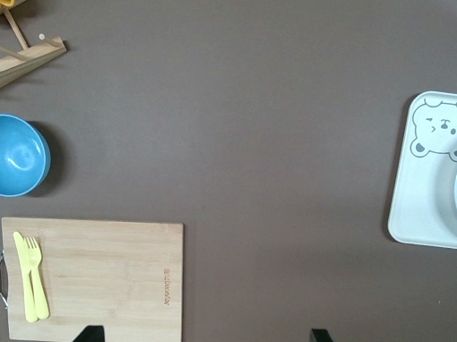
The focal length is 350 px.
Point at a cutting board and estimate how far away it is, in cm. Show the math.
Position in the image: (112, 275)
Endpoints: (8, 279), (181, 285)
Size in pixels = sqrt((181 - 8)**2 + (285 - 279)**2) = 173 px
Actual size ~ 32.6 cm
Depth = focal length * actual size / size in pixels = 350 * 32.6 / 173 = 66.0 cm
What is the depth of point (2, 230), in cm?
64.1
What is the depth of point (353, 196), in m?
0.627
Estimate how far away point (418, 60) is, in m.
0.592
